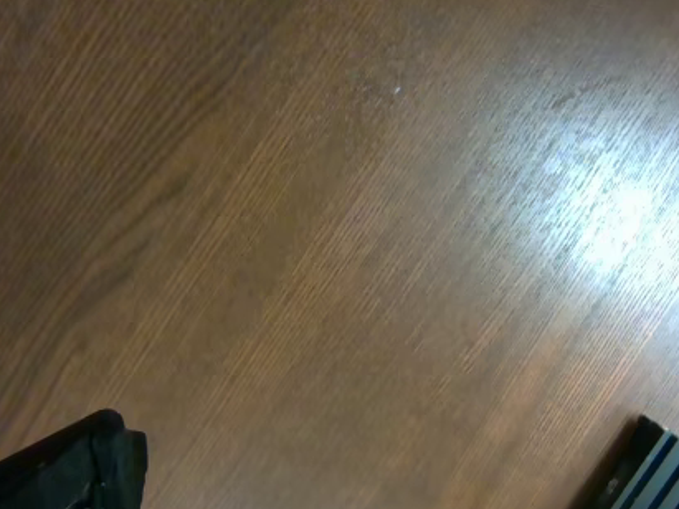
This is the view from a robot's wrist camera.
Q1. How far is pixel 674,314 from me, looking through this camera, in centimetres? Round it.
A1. 32 centimetres

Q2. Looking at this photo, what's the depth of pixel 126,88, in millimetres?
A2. 260 millimetres

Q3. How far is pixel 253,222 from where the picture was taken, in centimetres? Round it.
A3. 28 centimetres

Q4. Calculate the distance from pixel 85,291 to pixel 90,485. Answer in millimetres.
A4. 212 millimetres

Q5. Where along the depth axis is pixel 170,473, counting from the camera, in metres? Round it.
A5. 0.30 metres

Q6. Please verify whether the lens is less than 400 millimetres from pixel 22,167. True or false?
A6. true

